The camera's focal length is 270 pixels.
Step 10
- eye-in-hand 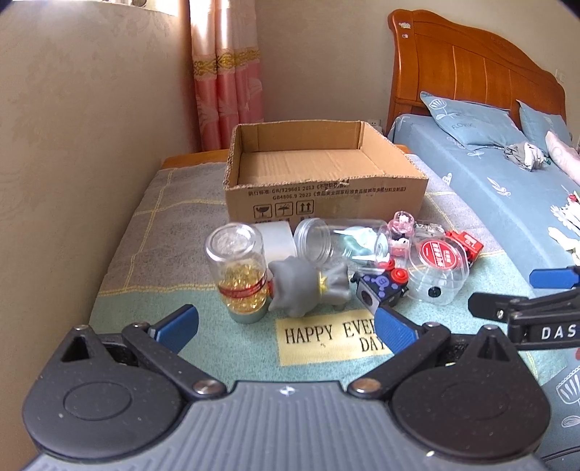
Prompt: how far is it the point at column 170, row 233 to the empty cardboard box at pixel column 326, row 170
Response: 26.7 centimeters

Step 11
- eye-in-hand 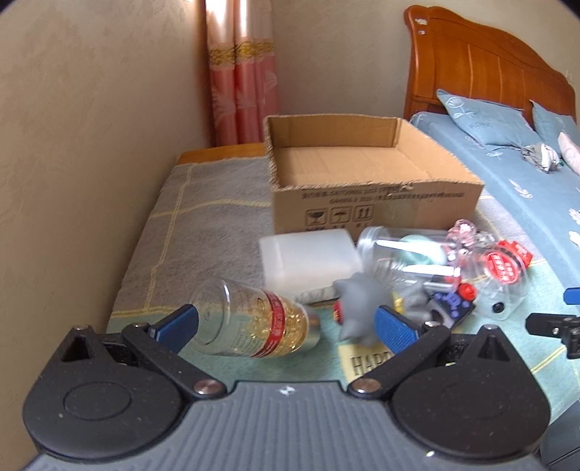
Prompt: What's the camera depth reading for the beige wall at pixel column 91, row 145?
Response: 21.7 centimeters

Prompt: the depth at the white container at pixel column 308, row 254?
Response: 22.9 centimeters

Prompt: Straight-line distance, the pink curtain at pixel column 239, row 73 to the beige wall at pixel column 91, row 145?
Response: 53.9 centimeters

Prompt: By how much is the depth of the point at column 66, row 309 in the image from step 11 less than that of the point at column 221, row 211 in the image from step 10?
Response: 20.2 centimeters

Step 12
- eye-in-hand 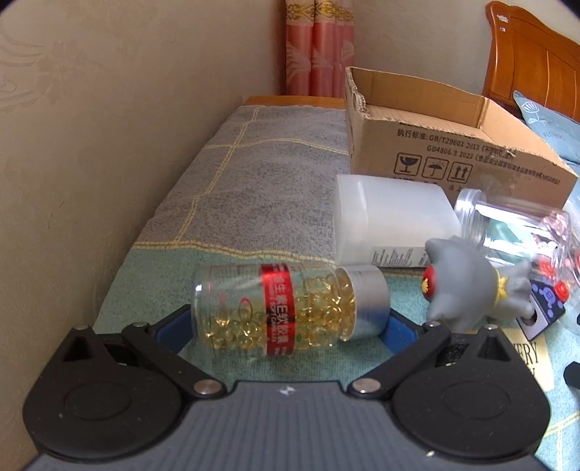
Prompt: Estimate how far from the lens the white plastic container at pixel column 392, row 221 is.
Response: 15.5 centimeters

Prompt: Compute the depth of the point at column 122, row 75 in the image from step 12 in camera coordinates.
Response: 16.2 centimeters

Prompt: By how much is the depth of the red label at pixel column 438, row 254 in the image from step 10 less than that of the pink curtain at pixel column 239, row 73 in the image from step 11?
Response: 35.6 centimeters

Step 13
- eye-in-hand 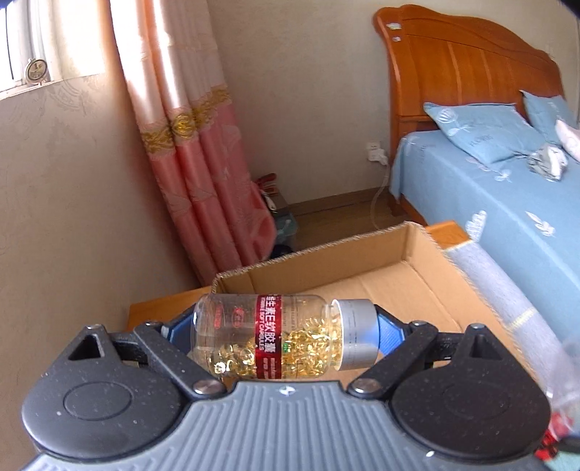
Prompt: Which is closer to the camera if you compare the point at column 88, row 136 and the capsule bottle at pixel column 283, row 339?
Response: the capsule bottle at pixel column 283, row 339

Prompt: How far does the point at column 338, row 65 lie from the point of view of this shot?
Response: 101.4 centimeters

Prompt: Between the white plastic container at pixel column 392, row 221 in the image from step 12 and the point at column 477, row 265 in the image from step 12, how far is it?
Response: 5.9 centimeters

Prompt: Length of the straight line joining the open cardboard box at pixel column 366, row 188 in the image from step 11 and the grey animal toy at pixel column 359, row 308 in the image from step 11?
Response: 11.2 centimeters

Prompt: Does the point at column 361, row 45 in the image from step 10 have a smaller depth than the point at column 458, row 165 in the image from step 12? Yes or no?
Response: no

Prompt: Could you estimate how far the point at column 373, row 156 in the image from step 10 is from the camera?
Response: 46.2 centimeters

